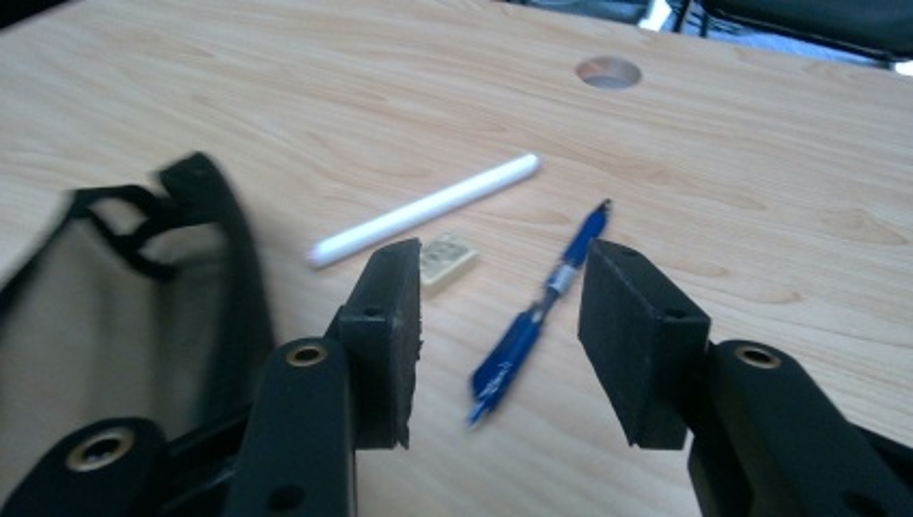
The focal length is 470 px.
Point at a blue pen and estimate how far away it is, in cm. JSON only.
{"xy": [492, 378], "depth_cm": 19.7}
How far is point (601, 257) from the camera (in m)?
0.094
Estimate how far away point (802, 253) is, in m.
0.243
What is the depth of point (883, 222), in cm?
25.4
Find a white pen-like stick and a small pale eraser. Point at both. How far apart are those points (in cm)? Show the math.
White pen-like stick: at (334, 248), depth ≈ 24.6 cm
Small pale eraser: at (448, 255), depth ≈ 23.5 cm
Difference across the image ≈ 6.0 cm
Depth difference = 24.6 - 23.5 = 1.1 cm
Total distance = √(difference across the image² + depth difference²) = √(6.0² + 1.1²) = 6.1 cm
